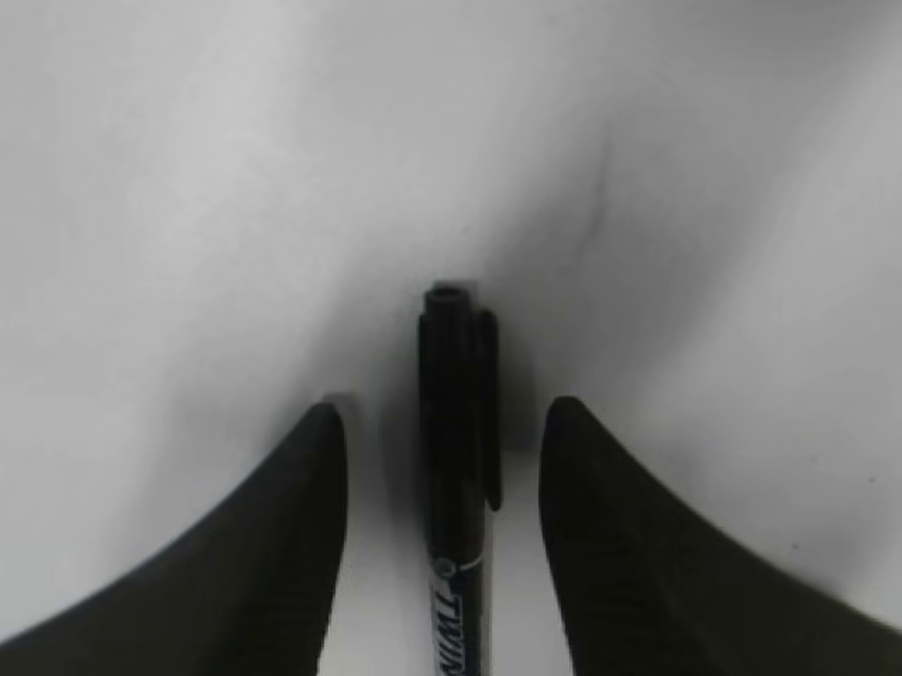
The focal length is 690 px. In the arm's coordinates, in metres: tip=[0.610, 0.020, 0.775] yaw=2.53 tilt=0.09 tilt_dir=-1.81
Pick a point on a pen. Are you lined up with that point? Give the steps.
Pen: at (458, 334)
Where the gripper would land: (447, 457)
Gap right in the picture ≈ 0.002 m
Gap up in the picture ≈ 0.023 m
Picture right, in the arm's axes = (cos(yaw), sin(yaw)) = (cos(2.53), sin(2.53)) = (-0.819, 0.574)
Picture up, in the arm's axes = (-sin(yaw), cos(yaw)) = (-0.574, -0.819)
Move = gap right × picture right + gap up × picture up = 0.002 × (-0.819, 0.574) + 0.023 × (-0.574, -0.819) = (-0.015, -0.018) m
Goal = tip + move = (0.610, 0.020) + (-0.015, -0.018) = (0.595, 0.002) m
Length of the move = √((-0.015)² + (-0.018)²) = 0.023 m
Lined up (within 0.02 m)? 0.023 ≥ 0.02, so no
